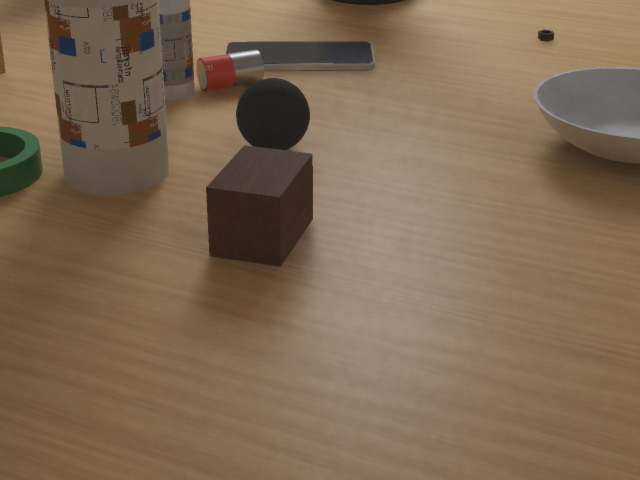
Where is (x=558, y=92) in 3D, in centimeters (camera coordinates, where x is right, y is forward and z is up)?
(22.1, 103.9, 13.7)

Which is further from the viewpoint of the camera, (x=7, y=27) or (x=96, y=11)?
(x=7, y=27)

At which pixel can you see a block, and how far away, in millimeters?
(260, 205), 789 millimeters

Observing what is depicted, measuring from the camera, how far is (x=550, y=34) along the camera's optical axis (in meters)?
1.267

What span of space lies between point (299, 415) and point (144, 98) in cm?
34.4

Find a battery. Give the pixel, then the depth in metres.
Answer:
(229,70), 1.115 metres

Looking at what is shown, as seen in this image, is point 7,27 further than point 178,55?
Yes

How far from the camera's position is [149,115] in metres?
0.899

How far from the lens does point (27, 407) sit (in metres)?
0.658

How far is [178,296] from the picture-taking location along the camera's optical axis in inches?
30.34

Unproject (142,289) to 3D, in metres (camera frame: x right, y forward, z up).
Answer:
(-0.123, 0.779, -0.034)

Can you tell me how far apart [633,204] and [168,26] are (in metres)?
0.464

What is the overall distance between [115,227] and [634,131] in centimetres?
48.1

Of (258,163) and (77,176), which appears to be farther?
(77,176)

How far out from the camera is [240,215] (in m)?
0.798

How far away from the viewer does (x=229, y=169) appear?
32.39 inches

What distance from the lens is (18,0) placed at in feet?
4.637

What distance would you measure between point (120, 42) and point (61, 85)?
6.4 centimetres

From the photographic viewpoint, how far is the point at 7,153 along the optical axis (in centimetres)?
97.6
